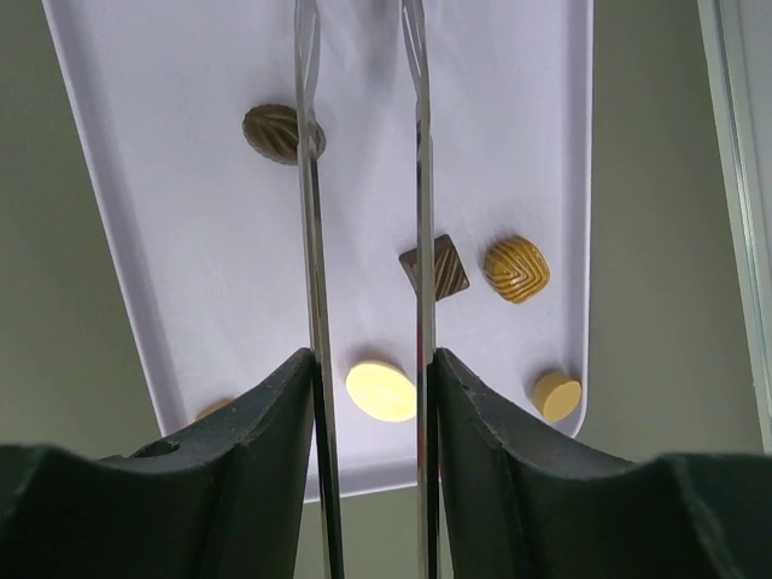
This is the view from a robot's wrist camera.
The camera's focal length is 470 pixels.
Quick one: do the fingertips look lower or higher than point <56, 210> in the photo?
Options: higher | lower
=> lower
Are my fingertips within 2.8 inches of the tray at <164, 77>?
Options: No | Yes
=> No
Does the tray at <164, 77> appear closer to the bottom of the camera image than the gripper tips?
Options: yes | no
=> no
